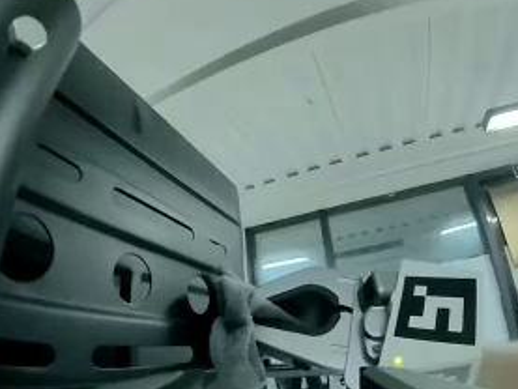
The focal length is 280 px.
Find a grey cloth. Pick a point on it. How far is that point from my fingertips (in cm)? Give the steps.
Where the fingertips would meet: at (302, 367), depth ≈ 11.0 cm
Grey cloth: at (236, 360), depth ≈ 20.9 cm
Ahead = object depth - fingertip depth = 20.9 - 11.0 = 9.9 cm
Right of the fingertips ≈ -4.5 cm
Down from the fingertips ≈ 4.3 cm
Distance = sqrt(ahead^2 + right^2 + down^2) = sqrt(9.9^2 + (-4.5)^2 + 4.3^2) = 11.7 cm
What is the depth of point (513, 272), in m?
2.376
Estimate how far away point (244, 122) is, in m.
2.147
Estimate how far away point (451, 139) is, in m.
2.504
